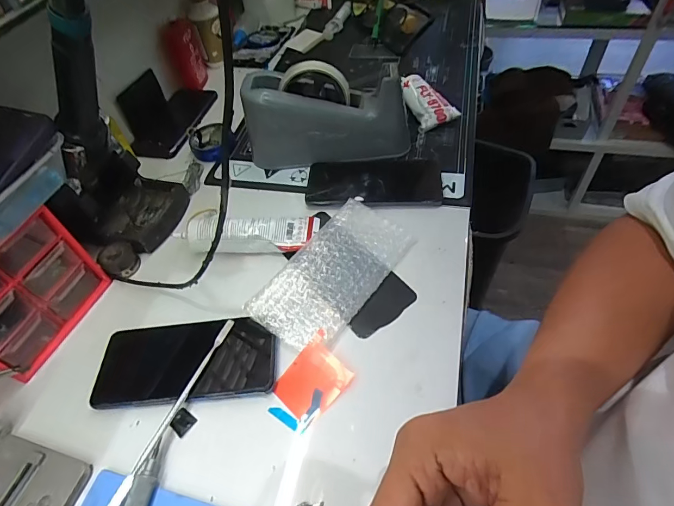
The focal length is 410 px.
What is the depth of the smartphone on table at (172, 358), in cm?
37.7
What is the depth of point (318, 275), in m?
0.410
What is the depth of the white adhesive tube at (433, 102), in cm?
57.4
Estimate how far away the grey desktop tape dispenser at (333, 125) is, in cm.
51.6
